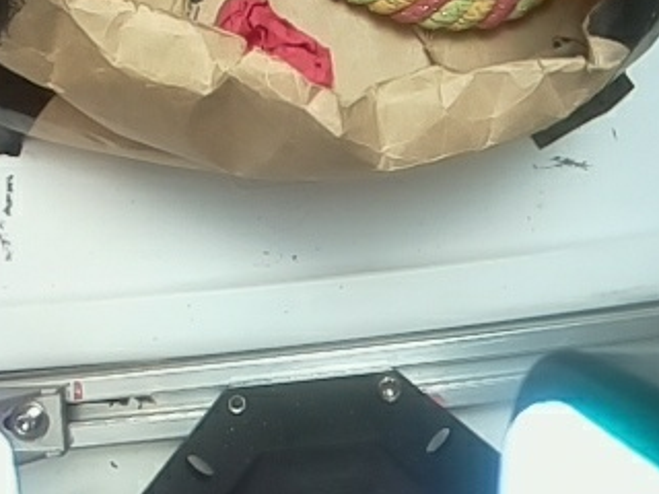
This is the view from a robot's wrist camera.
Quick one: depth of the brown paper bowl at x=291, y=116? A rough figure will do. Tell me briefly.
Around 17 cm.

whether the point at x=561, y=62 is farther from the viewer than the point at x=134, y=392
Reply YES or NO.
NO

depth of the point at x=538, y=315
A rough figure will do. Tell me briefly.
30 cm from the camera.

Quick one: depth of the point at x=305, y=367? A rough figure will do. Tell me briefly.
29 cm from the camera.

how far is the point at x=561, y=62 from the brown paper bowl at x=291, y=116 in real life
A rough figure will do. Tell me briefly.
approx 7 cm

